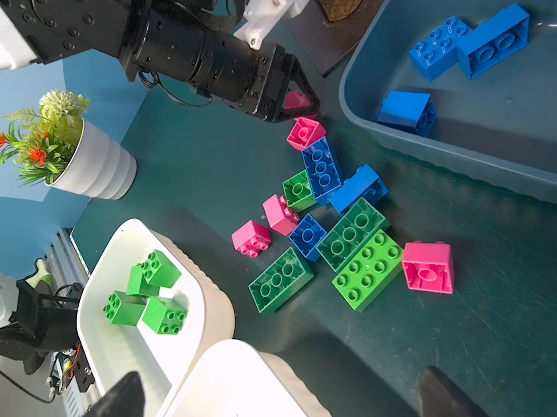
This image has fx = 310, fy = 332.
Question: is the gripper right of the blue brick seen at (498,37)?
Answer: no

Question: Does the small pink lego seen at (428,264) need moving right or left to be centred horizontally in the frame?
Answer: left

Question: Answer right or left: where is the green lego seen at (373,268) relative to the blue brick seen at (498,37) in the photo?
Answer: left

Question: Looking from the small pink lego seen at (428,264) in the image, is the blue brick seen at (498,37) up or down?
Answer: up

